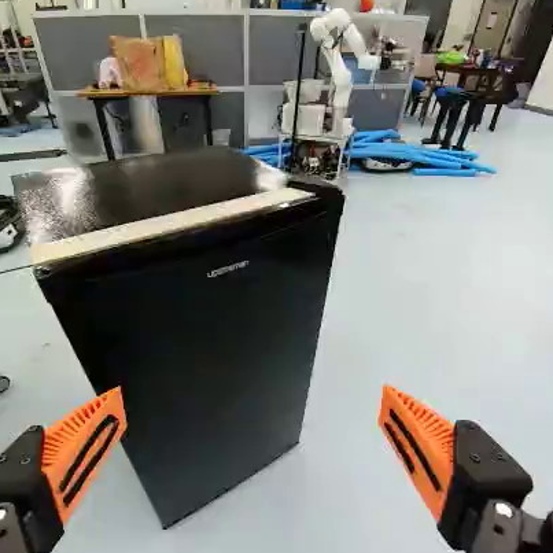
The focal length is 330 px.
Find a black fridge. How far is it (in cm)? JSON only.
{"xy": [181, 262], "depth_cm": 42.4}
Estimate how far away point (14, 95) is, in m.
4.726
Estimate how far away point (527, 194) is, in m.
2.831
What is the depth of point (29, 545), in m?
0.095
